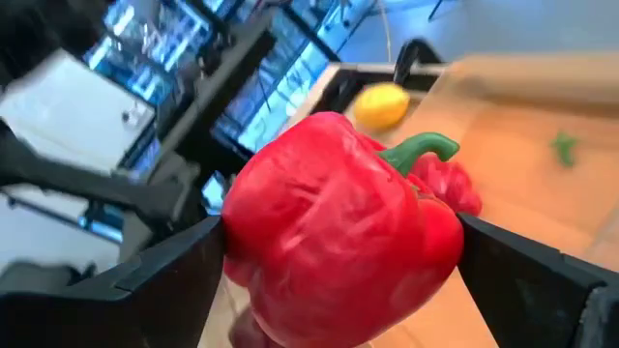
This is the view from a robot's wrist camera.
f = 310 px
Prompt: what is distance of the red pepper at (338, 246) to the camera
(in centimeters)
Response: 8.5

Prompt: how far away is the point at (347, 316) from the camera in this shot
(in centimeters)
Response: 8.9

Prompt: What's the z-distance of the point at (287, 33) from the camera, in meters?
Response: 2.684

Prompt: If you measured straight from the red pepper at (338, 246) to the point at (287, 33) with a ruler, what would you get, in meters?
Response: 2.891

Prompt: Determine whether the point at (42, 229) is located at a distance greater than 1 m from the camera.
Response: Yes.

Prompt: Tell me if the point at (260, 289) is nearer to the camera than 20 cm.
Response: Yes.

